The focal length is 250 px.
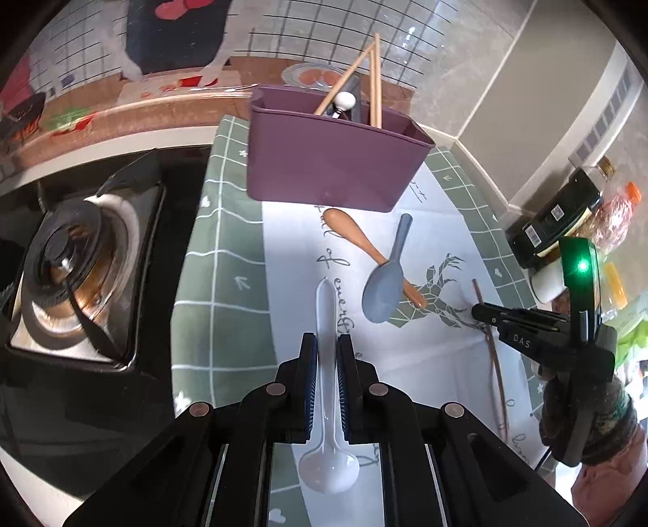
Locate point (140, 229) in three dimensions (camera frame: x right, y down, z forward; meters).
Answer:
(-0.176, -0.043, 0.188)

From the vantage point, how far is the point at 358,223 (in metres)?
0.28

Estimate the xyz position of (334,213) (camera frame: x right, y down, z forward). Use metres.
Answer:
(0.010, -0.065, 0.264)

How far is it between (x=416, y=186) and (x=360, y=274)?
0.696 feet

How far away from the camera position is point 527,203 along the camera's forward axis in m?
0.33

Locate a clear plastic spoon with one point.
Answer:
(327, 410)

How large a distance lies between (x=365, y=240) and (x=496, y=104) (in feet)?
1.32

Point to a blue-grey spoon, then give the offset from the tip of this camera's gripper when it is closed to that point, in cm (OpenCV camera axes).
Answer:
[385, 280], offset (5.5, -2.9, 9.3)

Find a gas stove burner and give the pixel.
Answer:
(69, 260)

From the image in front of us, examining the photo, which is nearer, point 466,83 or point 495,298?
point 495,298

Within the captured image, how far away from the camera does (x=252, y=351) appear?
172 mm

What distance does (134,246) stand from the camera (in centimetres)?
17.9

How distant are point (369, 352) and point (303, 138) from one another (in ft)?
0.63

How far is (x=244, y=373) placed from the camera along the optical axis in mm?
160

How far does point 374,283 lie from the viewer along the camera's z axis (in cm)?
22.4

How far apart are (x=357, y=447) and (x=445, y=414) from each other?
0.13m

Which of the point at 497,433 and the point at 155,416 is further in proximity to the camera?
the point at 497,433

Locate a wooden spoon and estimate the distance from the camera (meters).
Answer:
(357,239), 0.256 meters

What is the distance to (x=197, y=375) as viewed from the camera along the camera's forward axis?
0.467 feet

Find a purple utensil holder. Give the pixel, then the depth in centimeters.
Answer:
(328, 162), 22.3 centimeters

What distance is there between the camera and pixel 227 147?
27.4 cm

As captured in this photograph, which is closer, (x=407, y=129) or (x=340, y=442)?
(x=340, y=442)
